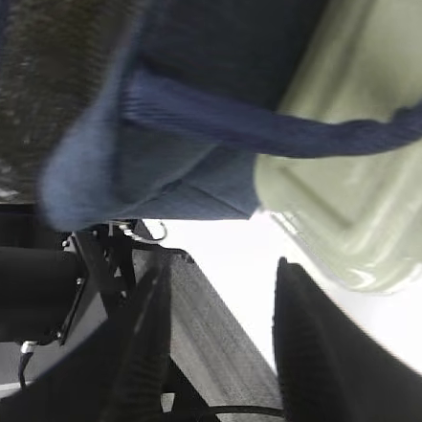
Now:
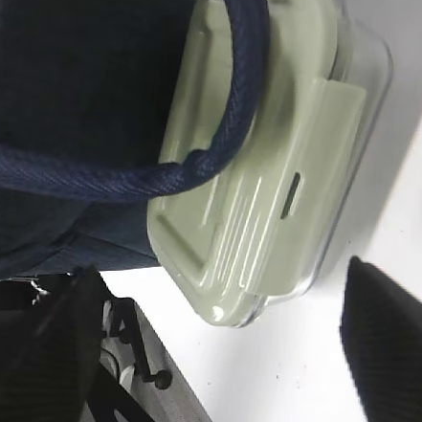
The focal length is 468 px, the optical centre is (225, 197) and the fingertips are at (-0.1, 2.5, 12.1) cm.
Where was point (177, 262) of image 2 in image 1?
[309, 220]
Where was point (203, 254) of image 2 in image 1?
[351, 214]
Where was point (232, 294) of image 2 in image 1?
[390, 260]
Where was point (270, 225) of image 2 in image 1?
out of view
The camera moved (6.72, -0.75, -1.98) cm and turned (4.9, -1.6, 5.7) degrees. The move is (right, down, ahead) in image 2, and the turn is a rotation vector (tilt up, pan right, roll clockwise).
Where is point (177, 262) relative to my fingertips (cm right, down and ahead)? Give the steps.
Same point in image 1: (309, 220)
Lens distortion: small
Without the rotation = (309, 220) rotated by (-4.9, 1.6, -5.7) degrees = (327, 251)
Shift in x = 327 - 177 = 150 px
Pixels from centre = 327 - 225 = 102 px
Depth = (focal length * move right - pixels from centre * move ahead) / shift = (468 * 6.72 - 102 * (-1.98)) / 150 = (3144.96 - (-201.96)) / 150 = 3346.92 / 150 = 22.3 cm
Right of the camera = (x - centre x) * depth / focal length = (177 - 225) * 22.3 / 468 = -2.3 cm
Down from the camera = (y - centre y) * depth / focal length = (262 - 197) * 22.3 / 468 = 3.1 cm
From the fingertips = (right, down, depth) - fingertips = (-2.3, 3.1, 22.3) - (-0.1, 2.5, 12.1) = (-2.2, 0.6, 10.2) cm
Between the fingers? no
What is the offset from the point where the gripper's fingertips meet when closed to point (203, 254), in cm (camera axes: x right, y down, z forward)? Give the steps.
Same point in image 1: (351, 214)
Lens distortion: small
Without the rotation = (351, 214) rotated by (-4.9, 1.6, -5.7) degrees = (369, 241)
Shift in x = 369 - 203 = 166 px
Pixels from centre = 369 - 225 = 144 px
Depth = (focal length * move right - pixels from centre * move ahead) / shift = (468 * 6.72 - 144 * (-1.98)) / 166 = (3144.96 - (-285.12)) / 166 = 3430.08 / 166 = 20.7 cm
Right of the camera = (x - centre x) * depth / focal length = (203 - 225) * 20.7 / 468 = -1.0 cm
Down from the camera = (y - centre y) * depth / focal length = (254 - 197) * 20.7 / 468 = 2.5 cm
From the fingertips = (right, down, depth) - fingertips = (-1.0, 2.5, 20.7) - (-0.1, 2.5, 12.1) = (-0.9, 0.0, 8.6) cm
Between the fingers? no
